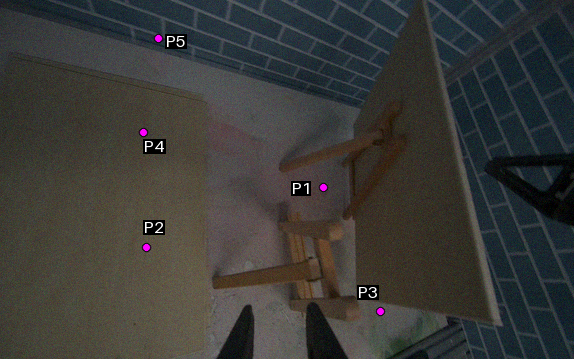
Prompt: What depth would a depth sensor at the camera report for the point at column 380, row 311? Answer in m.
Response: 0.528

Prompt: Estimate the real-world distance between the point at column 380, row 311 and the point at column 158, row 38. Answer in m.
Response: 0.831

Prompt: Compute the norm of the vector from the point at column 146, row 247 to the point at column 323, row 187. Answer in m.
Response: 0.418

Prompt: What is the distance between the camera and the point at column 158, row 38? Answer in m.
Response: 0.462

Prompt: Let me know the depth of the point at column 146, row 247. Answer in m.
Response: 0.337

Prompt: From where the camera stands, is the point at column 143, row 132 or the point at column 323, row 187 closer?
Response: point at column 143, row 132

